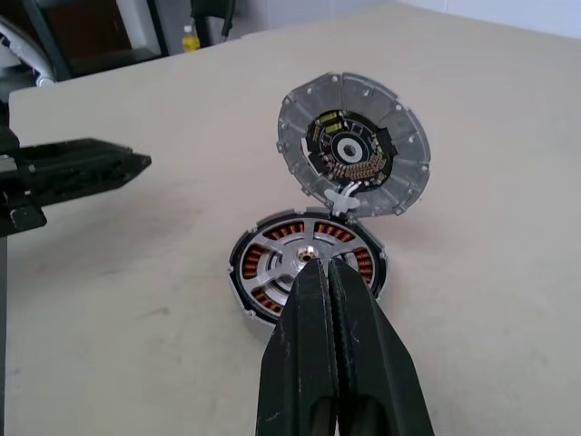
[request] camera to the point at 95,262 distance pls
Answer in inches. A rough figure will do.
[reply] 10 inches
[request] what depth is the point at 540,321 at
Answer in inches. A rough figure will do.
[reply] 8 inches
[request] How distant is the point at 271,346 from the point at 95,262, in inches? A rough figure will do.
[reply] 9 inches
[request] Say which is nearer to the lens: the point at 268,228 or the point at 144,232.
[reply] The point at 268,228
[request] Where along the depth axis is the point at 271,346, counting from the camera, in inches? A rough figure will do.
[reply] 3 inches
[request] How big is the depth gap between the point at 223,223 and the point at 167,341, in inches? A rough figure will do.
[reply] 3 inches
